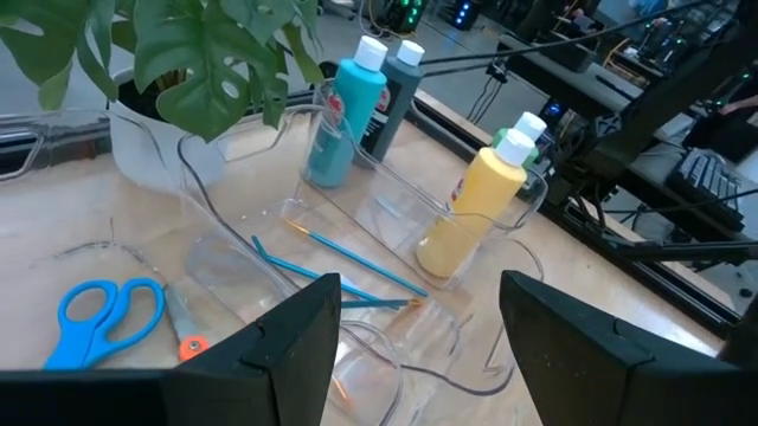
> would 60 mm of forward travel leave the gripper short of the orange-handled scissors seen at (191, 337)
Yes
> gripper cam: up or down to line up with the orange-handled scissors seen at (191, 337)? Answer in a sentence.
It has to go down to point at the orange-handled scissors seen at (191, 337).
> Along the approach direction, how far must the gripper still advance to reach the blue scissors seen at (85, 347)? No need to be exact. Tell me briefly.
About 87 mm, forward only.
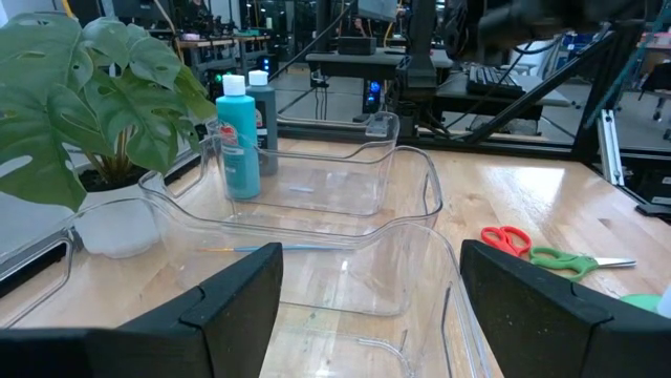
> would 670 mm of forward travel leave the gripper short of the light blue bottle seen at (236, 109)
No
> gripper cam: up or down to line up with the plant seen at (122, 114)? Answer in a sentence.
It has to go up to point at the plant seen at (122, 114).
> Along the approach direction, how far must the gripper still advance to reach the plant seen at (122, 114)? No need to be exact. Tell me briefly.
About 168 mm, forward only.
